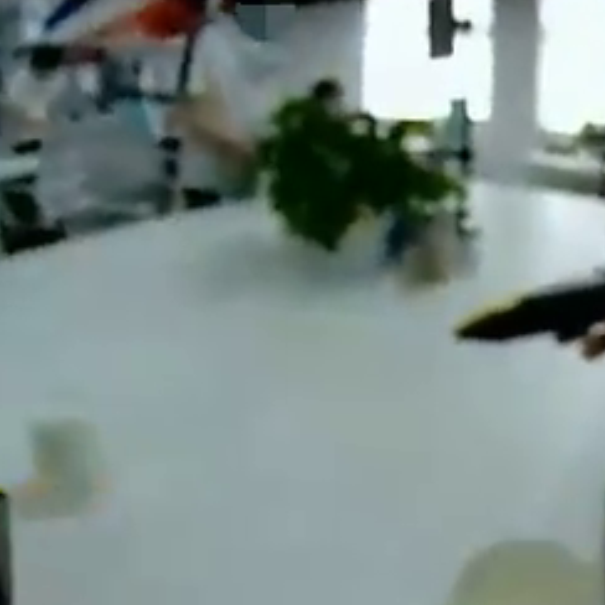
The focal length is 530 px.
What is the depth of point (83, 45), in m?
4.611
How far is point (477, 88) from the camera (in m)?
4.945
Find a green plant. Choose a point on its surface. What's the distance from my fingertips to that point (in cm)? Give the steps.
Where the fingertips would meet: pixel (286, 474), depth ≈ 12.4 cm
Green plant: pixel (335, 169), depth ≈ 79.9 cm
Ahead = object depth - fingertip depth = 79.9 - 12.4 = 67.5 cm
Right of the fingertips ≈ 6.2 cm
Down from the fingertips ≈ -20.5 cm
Distance = √(ahead² + right² + down²) = √(67.5² + 6.2² + (-20.5)²) = 70.8 cm
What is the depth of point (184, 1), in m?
5.295
